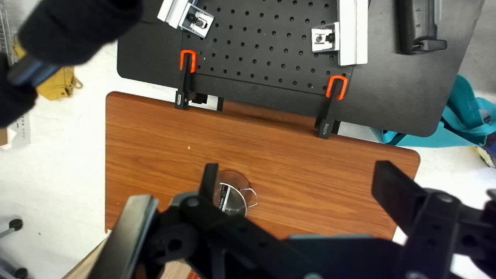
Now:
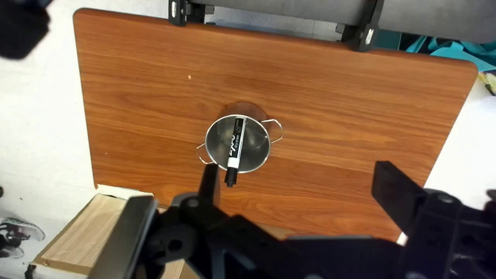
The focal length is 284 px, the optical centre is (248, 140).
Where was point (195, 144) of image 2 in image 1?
hidden
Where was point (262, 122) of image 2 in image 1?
[241, 190]
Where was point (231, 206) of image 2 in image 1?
hidden
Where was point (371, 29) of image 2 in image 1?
[327, 122]
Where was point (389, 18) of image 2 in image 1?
[347, 114]
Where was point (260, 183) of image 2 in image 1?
hidden
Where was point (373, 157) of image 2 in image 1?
[339, 225]
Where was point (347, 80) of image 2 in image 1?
[313, 159]
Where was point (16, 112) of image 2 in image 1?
[50, 154]
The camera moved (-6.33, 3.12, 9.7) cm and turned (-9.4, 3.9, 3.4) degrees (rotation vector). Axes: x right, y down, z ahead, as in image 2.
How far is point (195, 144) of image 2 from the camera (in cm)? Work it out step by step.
In image 1: hidden, so can't triangulate
Estimated depth ≈ 49.4 cm
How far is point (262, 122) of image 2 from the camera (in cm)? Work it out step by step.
In image 1: (241, 190)
Lens distortion: small
With the camera's turn undone = (241, 190) rotated by (9.4, -3.9, -3.4) degrees = (223, 144)
Disparity in x = 223 - 262 = -39 px
Pixels from centre = 223 - 248 = -25 px
Depth = (focal length × move right - pixels from centre × move ahead) / disparity = (284 × (-6.33) - (-25) × 9.7) / (-39) = (-1797.72 - (-242.5)) / (-39) = -1555.22 / (-39) = 39.9 cm
